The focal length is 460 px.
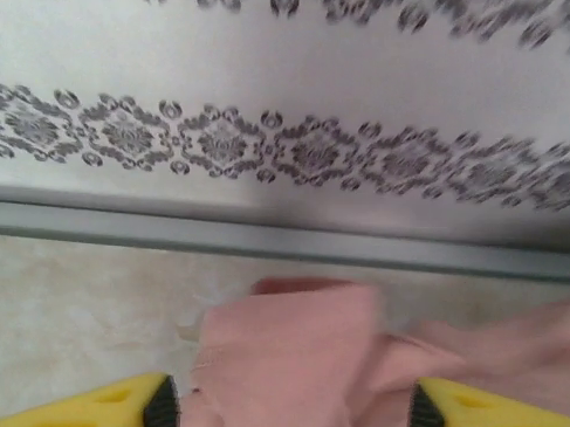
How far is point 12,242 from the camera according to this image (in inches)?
12.79

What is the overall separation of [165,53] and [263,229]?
154 mm

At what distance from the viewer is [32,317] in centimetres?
29.9

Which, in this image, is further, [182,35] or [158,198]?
[158,198]

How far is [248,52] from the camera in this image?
0.233 m

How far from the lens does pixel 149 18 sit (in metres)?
0.219

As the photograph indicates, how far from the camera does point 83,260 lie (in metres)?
0.323

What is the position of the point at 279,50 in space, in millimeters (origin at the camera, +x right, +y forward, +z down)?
(-3, 232, -81)

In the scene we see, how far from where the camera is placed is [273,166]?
0.310 m

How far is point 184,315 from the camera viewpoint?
0.309 metres

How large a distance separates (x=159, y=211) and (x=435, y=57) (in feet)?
0.728

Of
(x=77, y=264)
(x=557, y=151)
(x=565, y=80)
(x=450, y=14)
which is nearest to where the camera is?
(x=450, y=14)

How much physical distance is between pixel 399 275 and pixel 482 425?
10.85 inches

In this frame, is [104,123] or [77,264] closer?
[104,123]

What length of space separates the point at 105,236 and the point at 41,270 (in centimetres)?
4.8

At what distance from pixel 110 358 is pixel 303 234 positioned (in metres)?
0.159

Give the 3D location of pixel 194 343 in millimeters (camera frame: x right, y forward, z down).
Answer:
(-59, 300, 85)

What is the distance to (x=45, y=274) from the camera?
31.5 centimetres

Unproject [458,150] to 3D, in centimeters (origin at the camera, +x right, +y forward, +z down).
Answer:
(10.8, 28.7, -3.9)

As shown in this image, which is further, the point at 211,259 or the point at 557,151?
the point at 211,259

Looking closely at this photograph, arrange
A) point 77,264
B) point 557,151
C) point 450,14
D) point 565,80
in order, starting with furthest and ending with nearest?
point 77,264
point 557,151
point 565,80
point 450,14

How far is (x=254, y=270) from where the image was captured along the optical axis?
0.331 m
